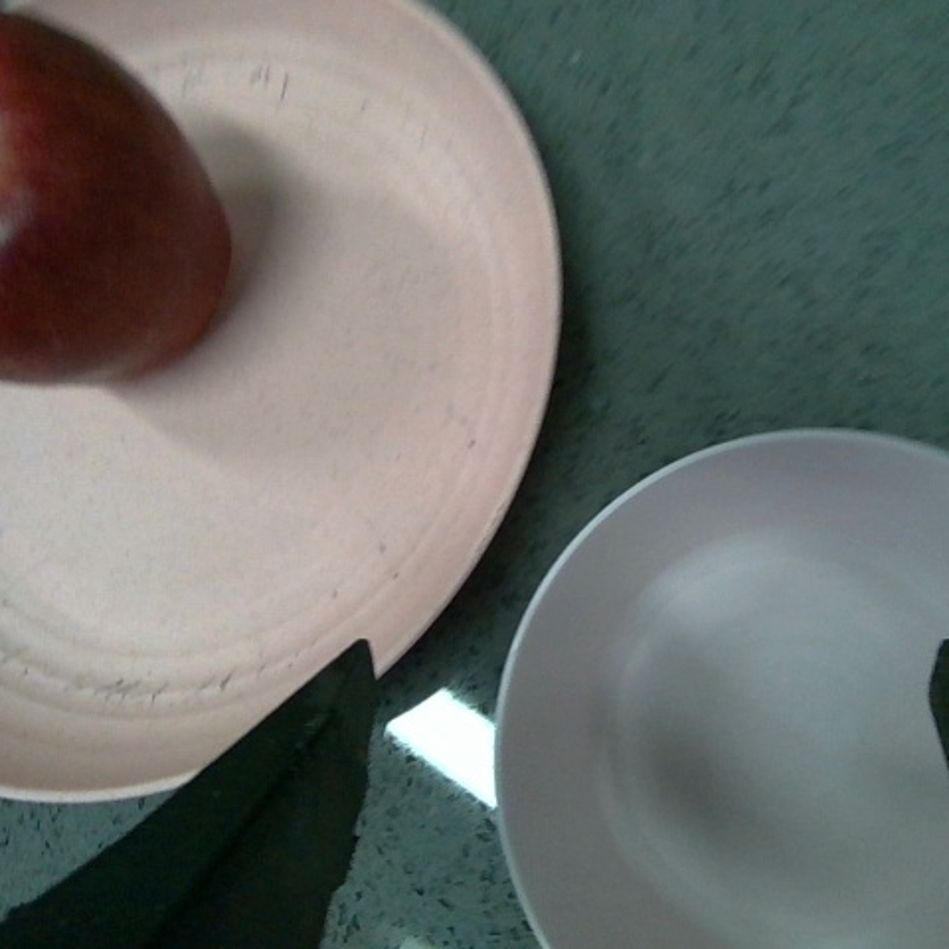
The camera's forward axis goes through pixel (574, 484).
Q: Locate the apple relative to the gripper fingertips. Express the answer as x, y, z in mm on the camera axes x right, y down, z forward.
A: (-112, -79, 65)
